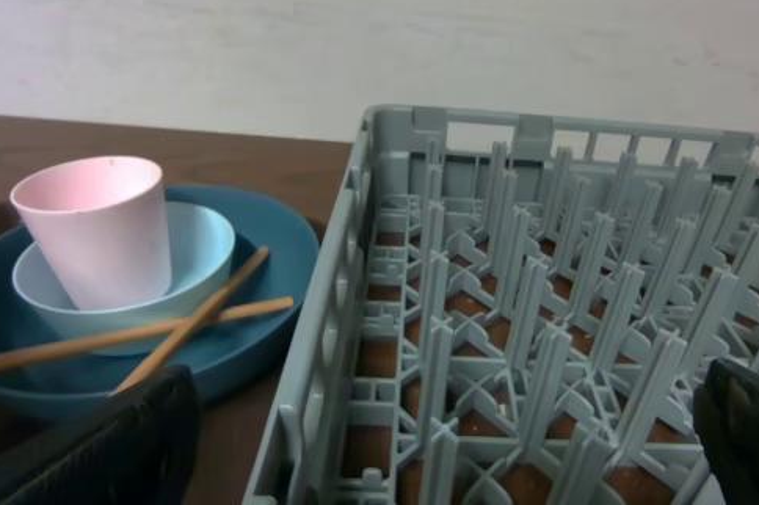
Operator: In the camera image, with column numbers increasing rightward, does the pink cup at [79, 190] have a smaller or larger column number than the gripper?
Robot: Smaller.
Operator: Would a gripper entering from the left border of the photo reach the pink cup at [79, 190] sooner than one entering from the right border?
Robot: Yes.
